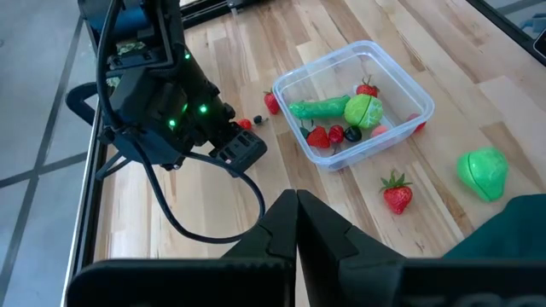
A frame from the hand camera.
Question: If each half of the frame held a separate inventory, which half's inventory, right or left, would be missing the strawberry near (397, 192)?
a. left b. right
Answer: a

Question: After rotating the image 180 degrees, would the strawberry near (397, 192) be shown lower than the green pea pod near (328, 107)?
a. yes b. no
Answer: b

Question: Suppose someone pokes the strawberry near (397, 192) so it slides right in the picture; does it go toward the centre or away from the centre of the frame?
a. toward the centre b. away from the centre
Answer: b

